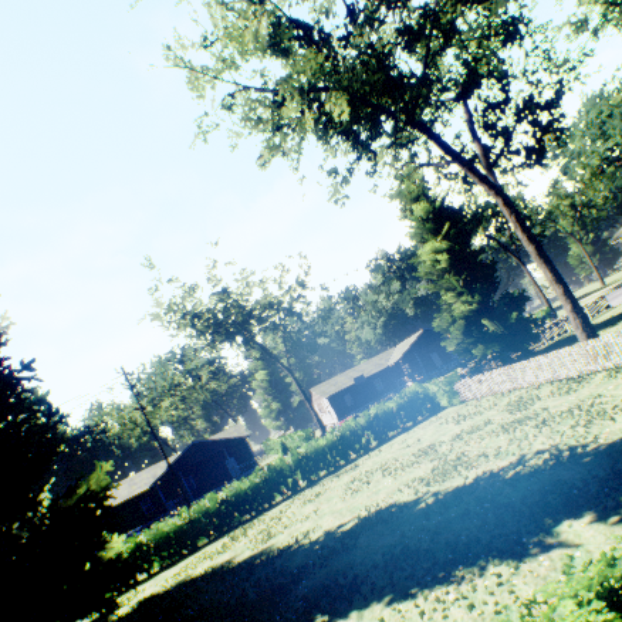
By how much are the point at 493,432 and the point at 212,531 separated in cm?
1879

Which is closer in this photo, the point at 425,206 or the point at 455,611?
the point at 455,611

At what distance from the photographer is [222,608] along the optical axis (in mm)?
12250

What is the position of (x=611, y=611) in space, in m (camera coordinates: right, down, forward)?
(2.06, 2.06, 2.73)

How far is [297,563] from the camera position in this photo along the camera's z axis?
12.8 meters

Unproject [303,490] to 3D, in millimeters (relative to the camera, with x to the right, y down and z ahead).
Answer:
(-402, 10224, 24942)

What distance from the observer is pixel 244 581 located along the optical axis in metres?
13.7

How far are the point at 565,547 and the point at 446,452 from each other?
33.7 ft

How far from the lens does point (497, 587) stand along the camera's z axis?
646 centimetres

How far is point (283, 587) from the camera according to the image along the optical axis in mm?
11383

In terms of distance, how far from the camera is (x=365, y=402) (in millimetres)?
62284

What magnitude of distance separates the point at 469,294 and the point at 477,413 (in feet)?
39.4

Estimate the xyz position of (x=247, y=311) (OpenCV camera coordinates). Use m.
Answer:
(-6.19, 0.29, 47.12)

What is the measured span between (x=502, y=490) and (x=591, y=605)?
827 centimetres

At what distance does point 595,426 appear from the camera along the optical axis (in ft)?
36.2

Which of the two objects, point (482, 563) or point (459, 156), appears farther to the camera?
point (459, 156)

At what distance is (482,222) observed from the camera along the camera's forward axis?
58.1 m

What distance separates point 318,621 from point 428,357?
197ft

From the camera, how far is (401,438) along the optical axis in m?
25.4

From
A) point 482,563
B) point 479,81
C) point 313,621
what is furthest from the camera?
point 479,81

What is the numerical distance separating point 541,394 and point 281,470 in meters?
15.1

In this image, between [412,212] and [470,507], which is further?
[412,212]

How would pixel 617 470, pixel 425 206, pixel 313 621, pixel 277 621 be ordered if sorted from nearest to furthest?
pixel 617 470, pixel 313 621, pixel 277 621, pixel 425 206
